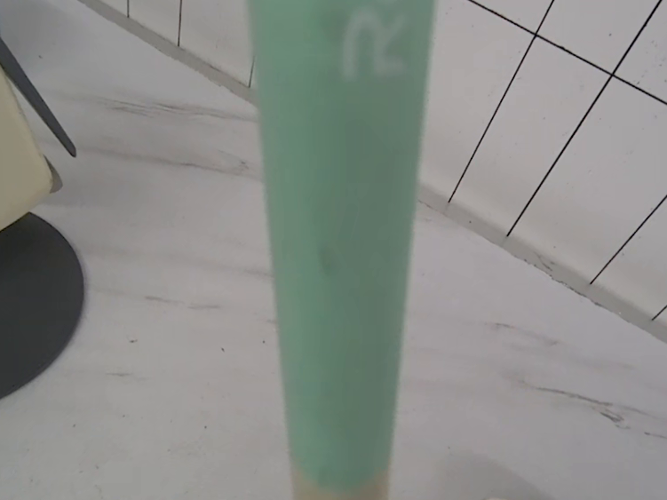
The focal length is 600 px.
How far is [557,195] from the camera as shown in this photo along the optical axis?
47.0 cm

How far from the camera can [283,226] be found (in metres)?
0.06

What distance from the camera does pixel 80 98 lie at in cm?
46.7

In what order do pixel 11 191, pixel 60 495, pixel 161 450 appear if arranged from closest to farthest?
pixel 11 191
pixel 60 495
pixel 161 450

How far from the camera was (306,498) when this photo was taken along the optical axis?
0.07 m

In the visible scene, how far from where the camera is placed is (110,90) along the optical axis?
0.48 metres

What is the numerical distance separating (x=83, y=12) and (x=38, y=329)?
31.2 cm

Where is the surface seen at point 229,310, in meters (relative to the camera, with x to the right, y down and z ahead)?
(-0.066, 0.037, 0.379)

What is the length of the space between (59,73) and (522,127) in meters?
0.36

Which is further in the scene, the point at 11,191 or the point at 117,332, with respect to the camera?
the point at 117,332

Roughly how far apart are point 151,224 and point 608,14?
324 mm

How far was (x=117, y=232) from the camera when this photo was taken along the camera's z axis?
395 millimetres

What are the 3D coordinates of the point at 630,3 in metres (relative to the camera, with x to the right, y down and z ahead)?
(0.185, -0.142, 0.381)

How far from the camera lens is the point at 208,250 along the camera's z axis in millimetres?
405

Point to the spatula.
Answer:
(343, 219)

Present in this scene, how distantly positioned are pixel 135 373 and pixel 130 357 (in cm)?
1.0

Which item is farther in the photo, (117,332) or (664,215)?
(664,215)

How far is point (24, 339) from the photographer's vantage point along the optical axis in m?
0.33
